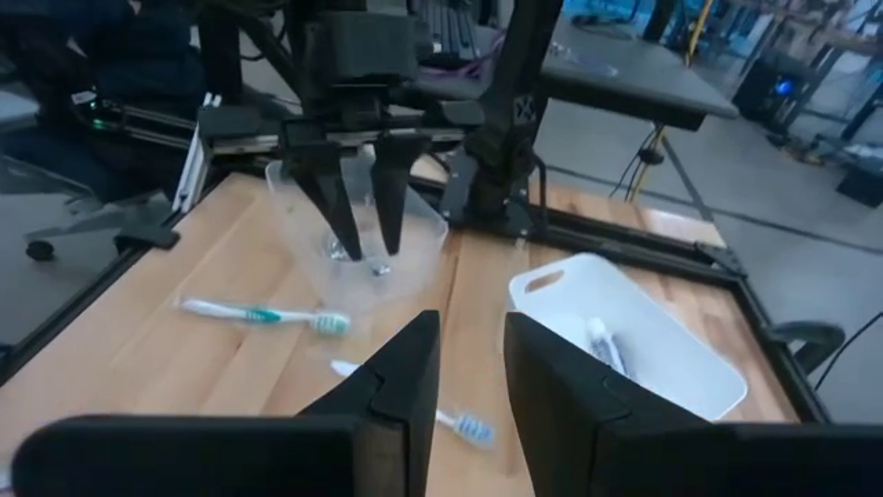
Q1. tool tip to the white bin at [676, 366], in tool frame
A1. right: 22.1 cm, then down: 20.2 cm, then forward: 27.0 cm

